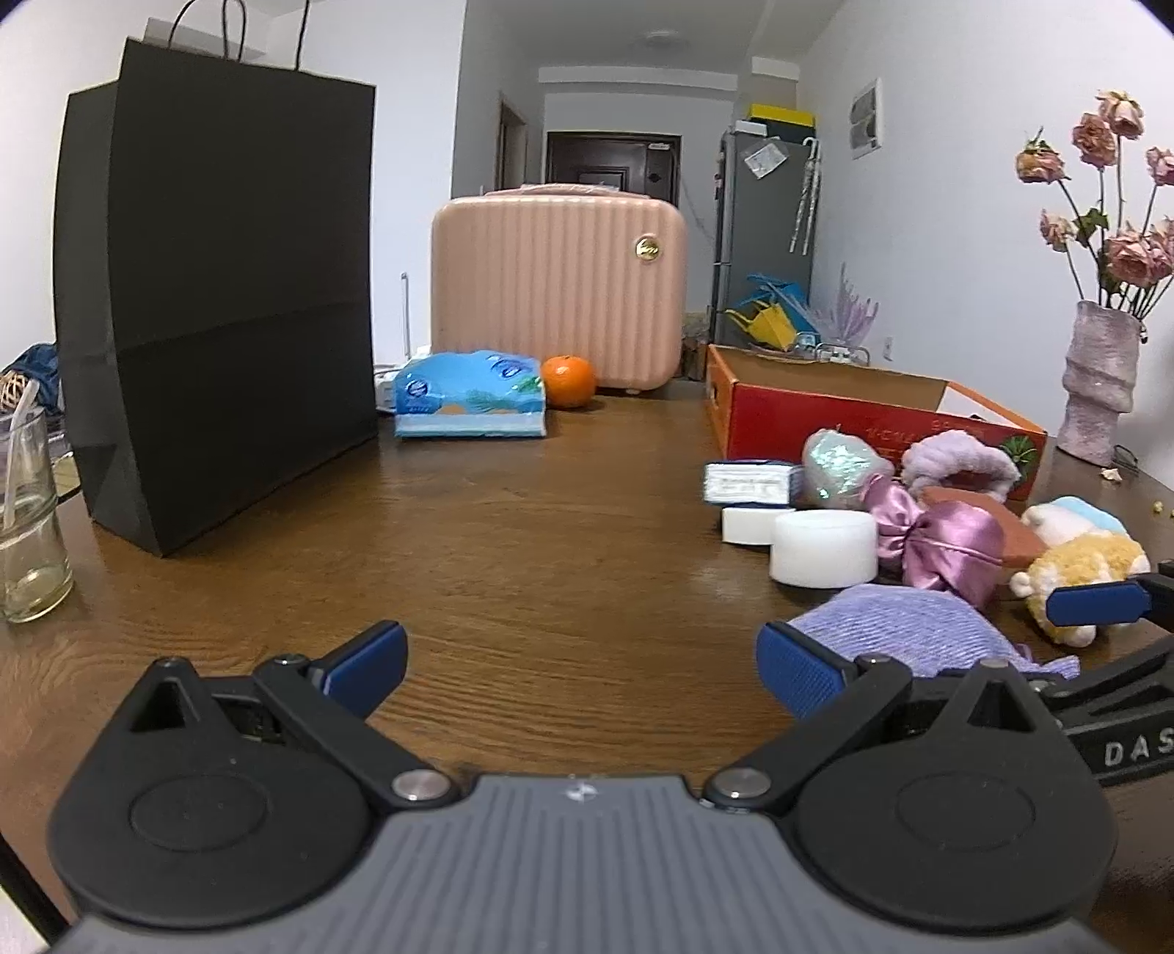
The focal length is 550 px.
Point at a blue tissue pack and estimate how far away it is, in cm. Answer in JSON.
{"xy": [483, 392], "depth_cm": 45.9}
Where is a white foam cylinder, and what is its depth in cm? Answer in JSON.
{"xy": [817, 548], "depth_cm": 25.1}
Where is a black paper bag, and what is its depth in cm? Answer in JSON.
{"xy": [213, 220], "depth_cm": 25.3}
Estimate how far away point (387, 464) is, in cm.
41.5
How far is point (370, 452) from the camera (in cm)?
44.1
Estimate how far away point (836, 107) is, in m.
2.13
